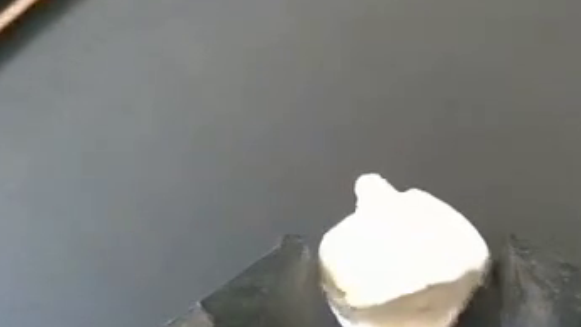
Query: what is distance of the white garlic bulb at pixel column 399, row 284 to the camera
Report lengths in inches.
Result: approx. 4.0 inches
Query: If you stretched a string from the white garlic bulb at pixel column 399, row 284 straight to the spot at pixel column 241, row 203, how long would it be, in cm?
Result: approx. 4.0 centimetres
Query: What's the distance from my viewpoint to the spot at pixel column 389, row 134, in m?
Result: approx. 0.116 metres
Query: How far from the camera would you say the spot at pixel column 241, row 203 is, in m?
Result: approx. 0.121 metres
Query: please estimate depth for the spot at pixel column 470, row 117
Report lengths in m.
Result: approx. 0.112 metres
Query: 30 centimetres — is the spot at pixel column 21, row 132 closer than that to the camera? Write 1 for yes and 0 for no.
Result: 1
